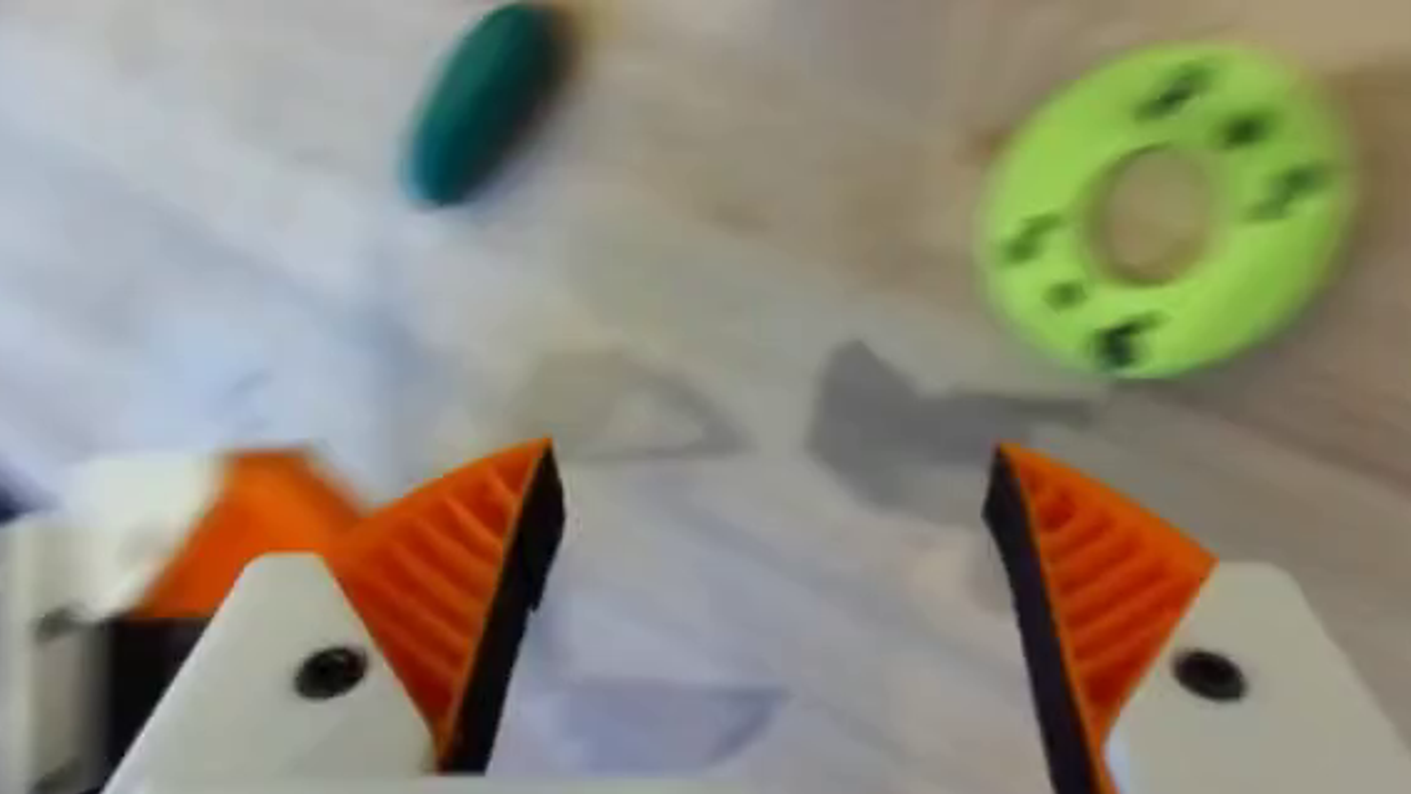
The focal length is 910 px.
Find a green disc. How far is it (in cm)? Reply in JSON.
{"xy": [1208, 100], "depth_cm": 24.1}
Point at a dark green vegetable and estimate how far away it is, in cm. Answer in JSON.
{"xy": [501, 73], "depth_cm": 33.0}
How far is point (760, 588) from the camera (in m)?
0.350
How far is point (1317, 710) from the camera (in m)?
0.097
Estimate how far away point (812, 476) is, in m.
0.333
